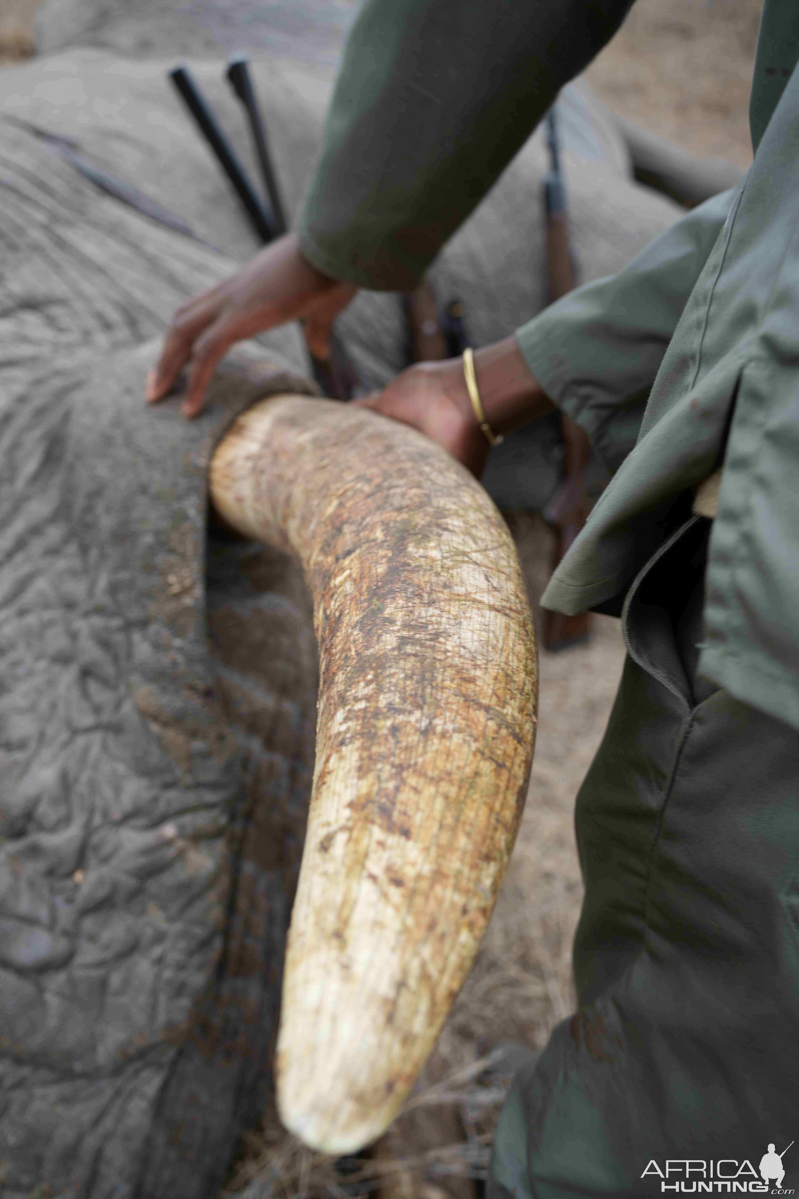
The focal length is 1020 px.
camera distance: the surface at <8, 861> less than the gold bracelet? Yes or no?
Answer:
yes
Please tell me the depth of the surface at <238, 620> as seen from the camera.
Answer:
around 69.1 cm
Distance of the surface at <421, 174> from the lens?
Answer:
around 62.5 cm
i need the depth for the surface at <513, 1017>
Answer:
around 93.9 cm
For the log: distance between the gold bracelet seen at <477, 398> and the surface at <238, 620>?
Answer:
around 21.7 cm
